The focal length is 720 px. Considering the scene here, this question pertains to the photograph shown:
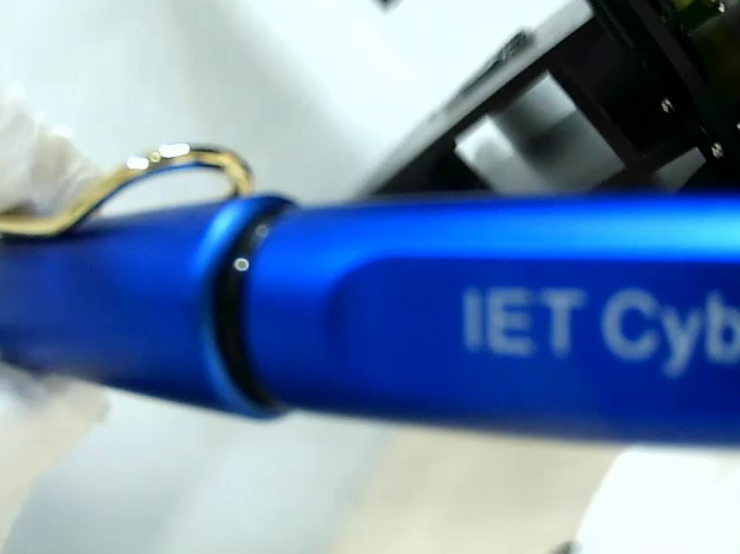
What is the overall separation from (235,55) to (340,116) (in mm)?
84

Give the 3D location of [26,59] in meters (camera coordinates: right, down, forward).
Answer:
(-0.225, -0.142, 0.383)

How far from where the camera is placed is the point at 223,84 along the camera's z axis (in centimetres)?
43.8

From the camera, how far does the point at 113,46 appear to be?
40.8 centimetres

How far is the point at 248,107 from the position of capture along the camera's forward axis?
0.444m

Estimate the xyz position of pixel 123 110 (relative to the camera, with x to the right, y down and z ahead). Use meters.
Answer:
(-0.156, -0.105, 0.412)

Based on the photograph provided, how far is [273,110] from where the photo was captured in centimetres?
45.1

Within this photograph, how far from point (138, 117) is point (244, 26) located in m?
0.095

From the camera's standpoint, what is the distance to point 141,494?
0.401 m

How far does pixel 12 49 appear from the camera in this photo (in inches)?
14.91

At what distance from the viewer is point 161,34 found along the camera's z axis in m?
0.420

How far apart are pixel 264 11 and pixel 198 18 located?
46mm

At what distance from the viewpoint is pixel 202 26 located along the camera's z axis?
1.414 feet
